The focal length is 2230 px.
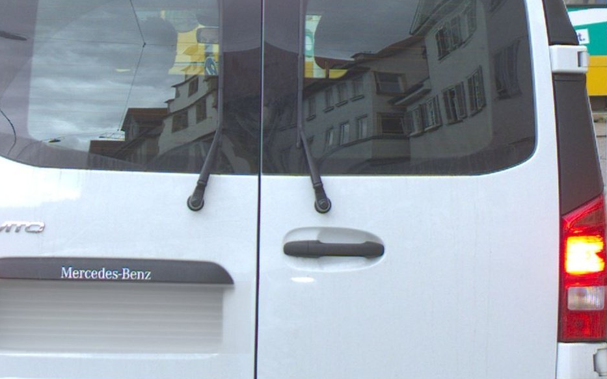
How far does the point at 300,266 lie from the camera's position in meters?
5.41

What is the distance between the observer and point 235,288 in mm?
5411

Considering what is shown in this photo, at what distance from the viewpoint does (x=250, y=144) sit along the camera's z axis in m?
5.43

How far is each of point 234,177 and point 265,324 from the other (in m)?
0.37

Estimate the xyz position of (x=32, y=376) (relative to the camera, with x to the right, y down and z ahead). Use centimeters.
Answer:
(-64, 44, 529)

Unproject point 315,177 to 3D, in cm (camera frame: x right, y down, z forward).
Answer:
(3, -3, 544)

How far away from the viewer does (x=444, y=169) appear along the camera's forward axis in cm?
551

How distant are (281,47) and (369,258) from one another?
556 millimetres

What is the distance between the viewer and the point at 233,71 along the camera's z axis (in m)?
5.39

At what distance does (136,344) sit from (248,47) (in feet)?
2.53

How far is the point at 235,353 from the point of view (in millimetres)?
5424

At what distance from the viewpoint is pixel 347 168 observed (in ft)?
17.8

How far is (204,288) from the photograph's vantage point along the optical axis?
5.45 metres

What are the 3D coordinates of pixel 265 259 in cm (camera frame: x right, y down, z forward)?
(-9, 17, 546)

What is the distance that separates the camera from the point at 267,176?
5392mm

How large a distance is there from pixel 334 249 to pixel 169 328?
45 cm

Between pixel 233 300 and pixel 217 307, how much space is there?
0.27ft
